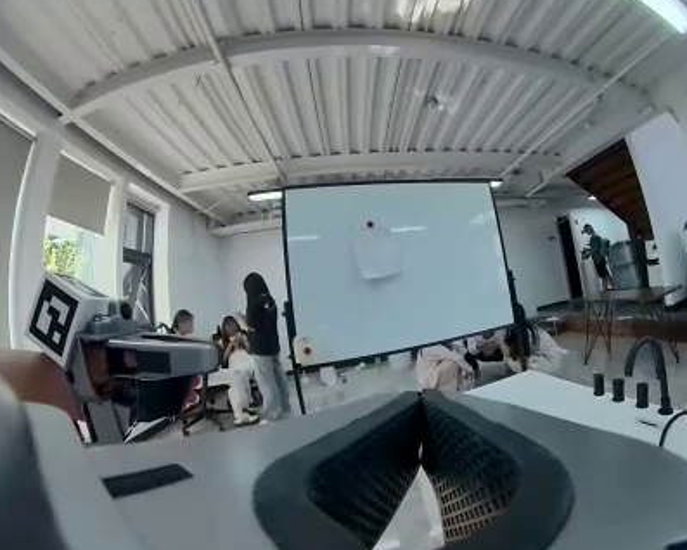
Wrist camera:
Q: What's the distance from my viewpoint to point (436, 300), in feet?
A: 4.3 ft
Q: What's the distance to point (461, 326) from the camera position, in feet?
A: 4.2 ft
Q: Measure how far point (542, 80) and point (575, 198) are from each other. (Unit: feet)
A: 11.5 ft
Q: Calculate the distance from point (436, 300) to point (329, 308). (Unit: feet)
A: 1.8 ft
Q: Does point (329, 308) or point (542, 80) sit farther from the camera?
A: Point (542, 80)
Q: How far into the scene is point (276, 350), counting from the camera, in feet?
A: 9.4 ft
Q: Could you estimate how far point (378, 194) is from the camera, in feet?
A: 4.5 ft
